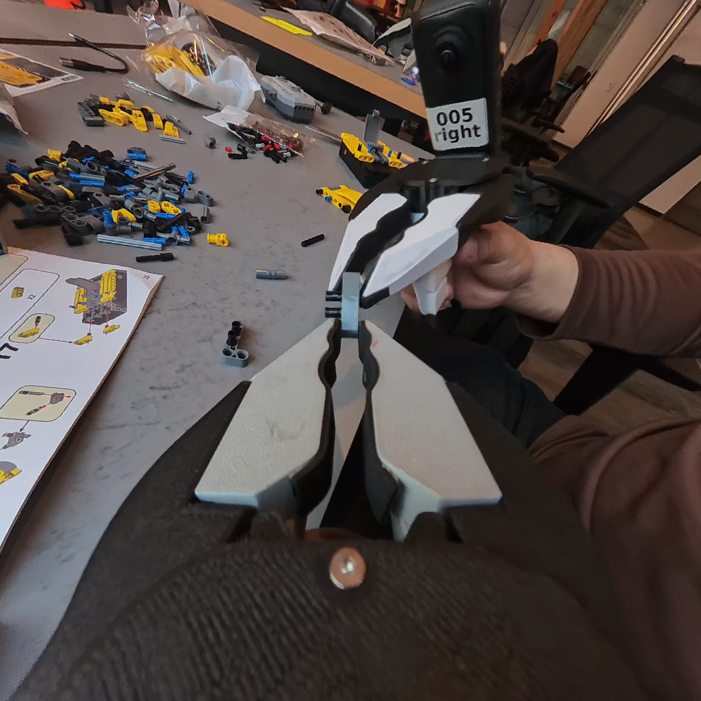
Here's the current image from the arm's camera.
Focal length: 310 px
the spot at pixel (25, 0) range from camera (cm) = 245
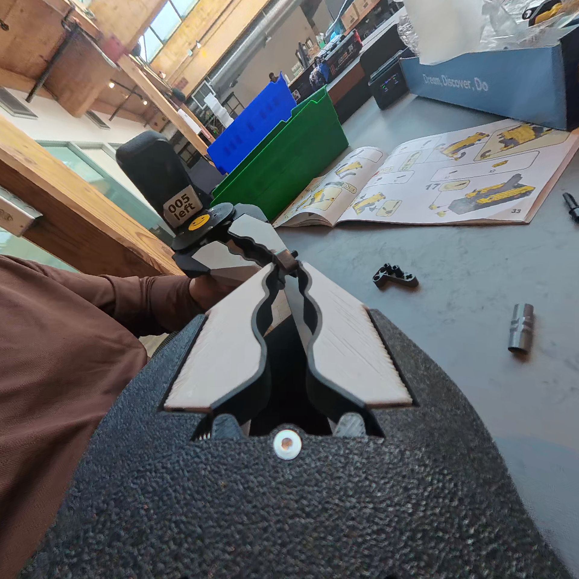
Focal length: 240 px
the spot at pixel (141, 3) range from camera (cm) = 355
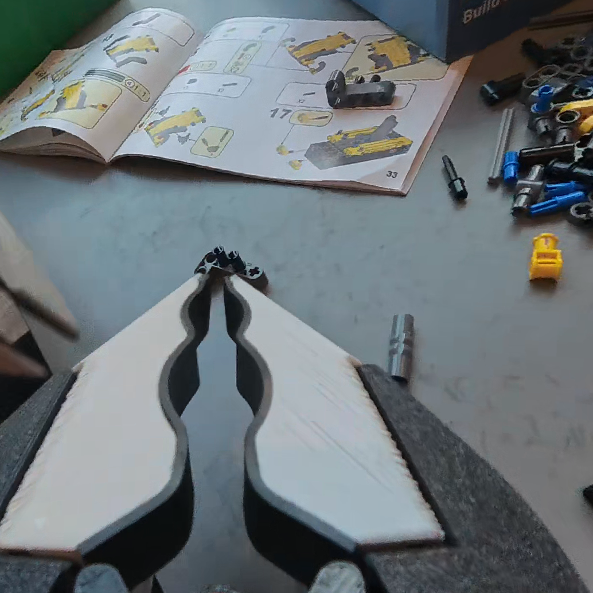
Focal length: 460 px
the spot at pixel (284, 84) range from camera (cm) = 27
